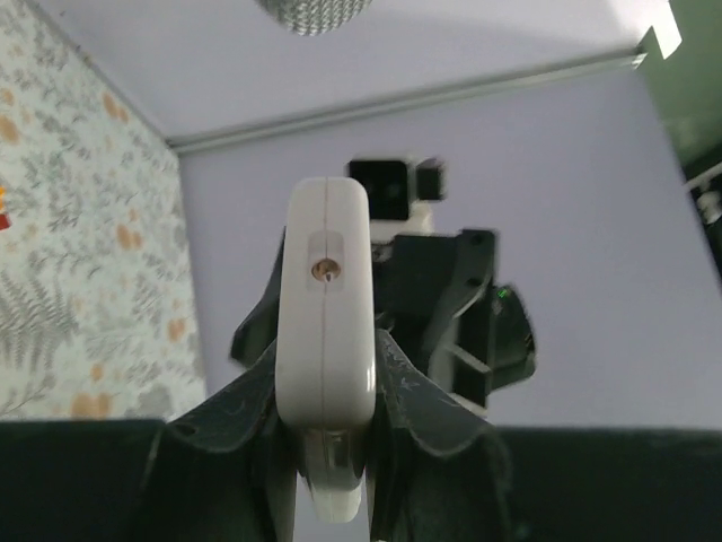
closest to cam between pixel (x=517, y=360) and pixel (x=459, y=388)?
The closer one is pixel (x=459, y=388).
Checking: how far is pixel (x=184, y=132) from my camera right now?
93.8 centimetres, roughly.
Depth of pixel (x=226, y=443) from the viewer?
The camera is 6.4 centimetres from pixel (x=226, y=443).
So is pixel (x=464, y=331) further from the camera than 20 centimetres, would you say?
yes
